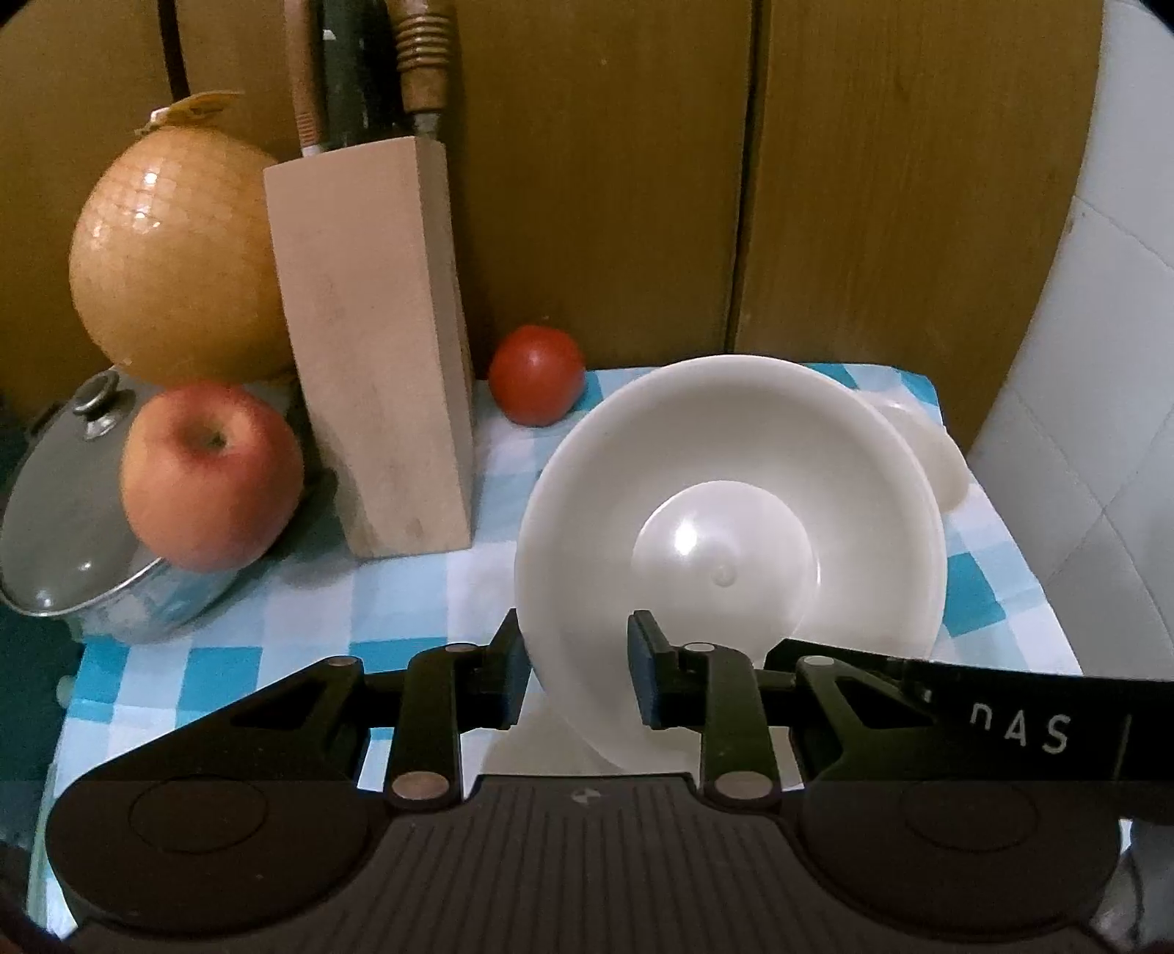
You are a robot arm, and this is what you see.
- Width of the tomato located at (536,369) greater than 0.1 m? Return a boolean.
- false
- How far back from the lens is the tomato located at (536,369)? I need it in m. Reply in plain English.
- The tomato located at (536,369) lies at roughly 0.345 m from the camera.
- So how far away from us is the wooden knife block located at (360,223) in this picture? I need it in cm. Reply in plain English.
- The distance from the camera to the wooden knife block located at (360,223) is 19.6 cm.
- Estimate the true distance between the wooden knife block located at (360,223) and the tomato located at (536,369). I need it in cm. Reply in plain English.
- Straight-line distance, the wooden knife block located at (360,223) to the tomato located at (536,369): 16.5 cm.
